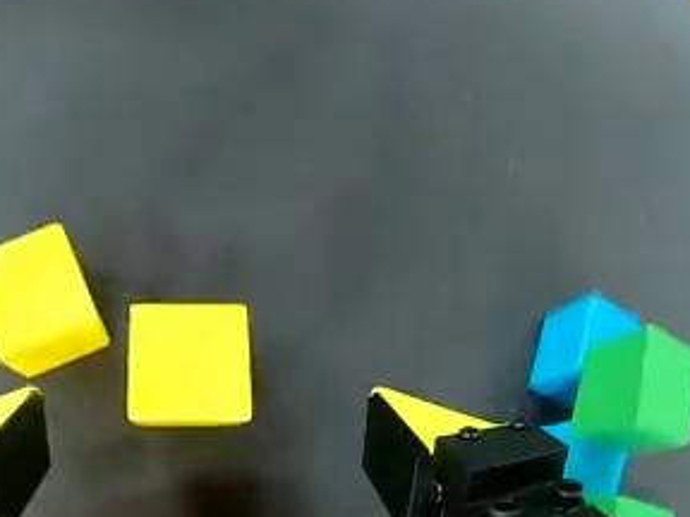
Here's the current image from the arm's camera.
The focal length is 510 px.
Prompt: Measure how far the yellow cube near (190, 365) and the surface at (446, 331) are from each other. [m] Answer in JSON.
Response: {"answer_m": 0.089}

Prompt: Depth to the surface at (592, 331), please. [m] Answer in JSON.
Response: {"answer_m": 0.159}

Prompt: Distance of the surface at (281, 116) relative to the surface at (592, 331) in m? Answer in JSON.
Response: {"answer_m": 0.138}

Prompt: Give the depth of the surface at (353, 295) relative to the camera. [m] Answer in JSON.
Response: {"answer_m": 0.165}

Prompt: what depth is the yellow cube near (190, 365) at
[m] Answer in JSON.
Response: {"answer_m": 0.115}

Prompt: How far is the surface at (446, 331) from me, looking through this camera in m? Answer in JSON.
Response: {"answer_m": 0.169}

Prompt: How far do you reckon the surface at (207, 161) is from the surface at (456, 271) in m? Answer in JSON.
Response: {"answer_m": 0.096}

